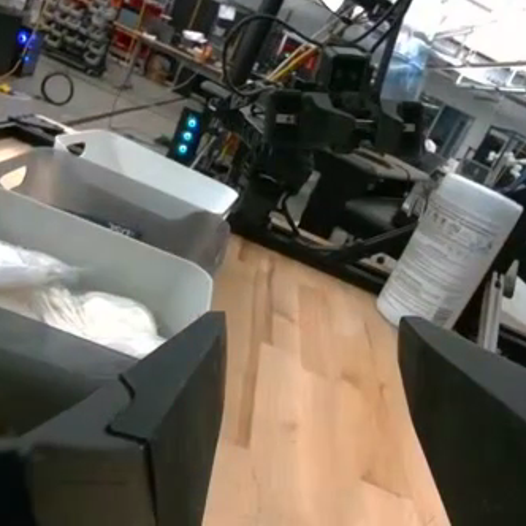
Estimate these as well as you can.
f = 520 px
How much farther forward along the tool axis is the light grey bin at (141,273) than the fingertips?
10.2 inches
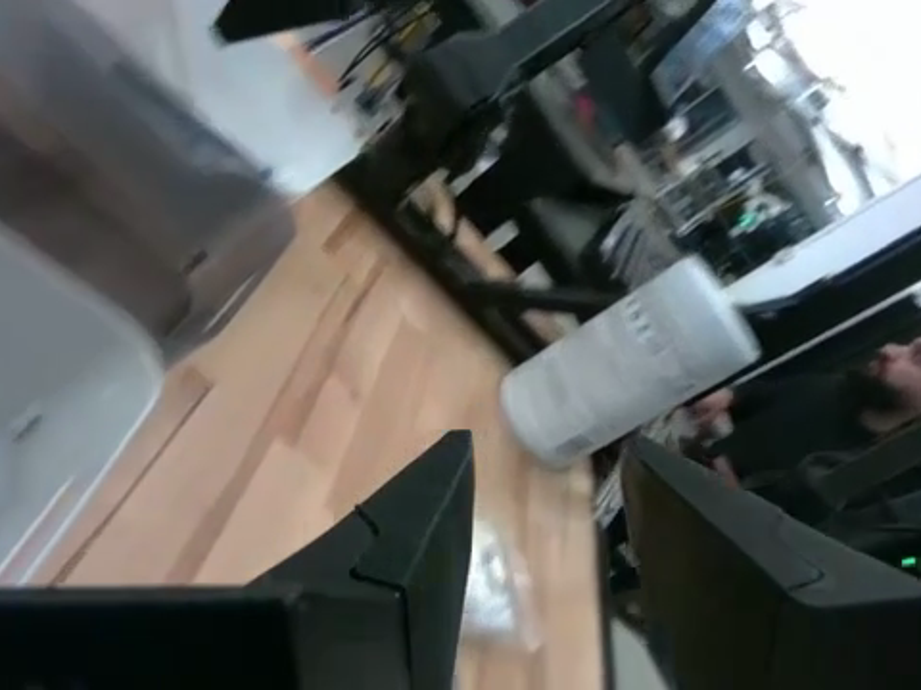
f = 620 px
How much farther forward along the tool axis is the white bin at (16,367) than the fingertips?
4.3 inches
